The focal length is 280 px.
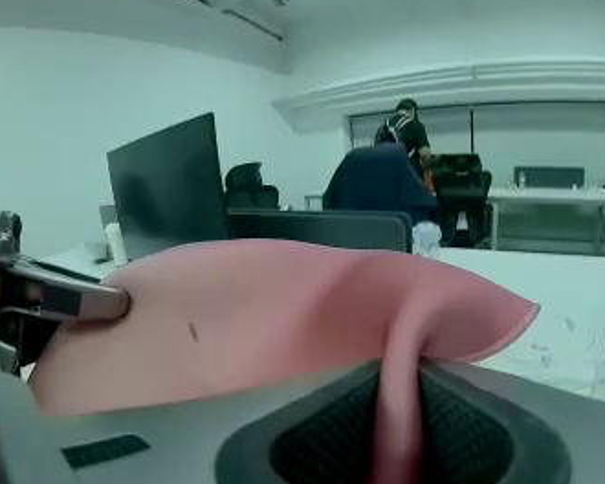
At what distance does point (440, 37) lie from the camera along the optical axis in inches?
94.29

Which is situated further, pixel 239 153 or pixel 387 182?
pixel 239 153

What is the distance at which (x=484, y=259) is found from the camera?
2.613 feet

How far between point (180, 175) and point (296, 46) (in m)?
4.097

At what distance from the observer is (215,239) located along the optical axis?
0.570 m

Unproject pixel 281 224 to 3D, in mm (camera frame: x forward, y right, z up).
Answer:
(608, -45, 37)

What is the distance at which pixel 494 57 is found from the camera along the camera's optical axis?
2.101 m

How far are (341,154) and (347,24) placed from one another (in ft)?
5.900

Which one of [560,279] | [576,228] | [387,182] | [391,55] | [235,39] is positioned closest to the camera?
[560,279]

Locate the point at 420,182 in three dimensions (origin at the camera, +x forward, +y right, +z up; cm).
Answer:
(103.2, 46.9, 24.4)

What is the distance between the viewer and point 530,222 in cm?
242.3

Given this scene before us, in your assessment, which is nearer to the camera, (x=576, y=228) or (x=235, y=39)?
(x=576, y=228)

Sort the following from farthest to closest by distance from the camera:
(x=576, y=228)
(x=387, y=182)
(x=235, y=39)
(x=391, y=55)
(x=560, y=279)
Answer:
(x=235, y=39) > (x=391, y=55) > (x=576, y=228) > (x=387, y=182) > (x=560, y=279)

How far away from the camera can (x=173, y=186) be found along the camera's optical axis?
0.603m

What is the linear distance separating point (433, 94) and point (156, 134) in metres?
3.178

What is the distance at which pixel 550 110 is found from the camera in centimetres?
203.1

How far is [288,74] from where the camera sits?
3.877 meters

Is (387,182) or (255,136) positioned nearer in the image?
(387,182)

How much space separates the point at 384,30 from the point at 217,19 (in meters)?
2.088

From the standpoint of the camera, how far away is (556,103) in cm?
196.1

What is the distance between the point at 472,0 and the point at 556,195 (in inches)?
95.02

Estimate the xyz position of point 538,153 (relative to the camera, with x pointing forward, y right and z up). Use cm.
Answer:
(226.8, 261.9, 102.9)

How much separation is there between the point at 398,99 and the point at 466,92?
0.864m
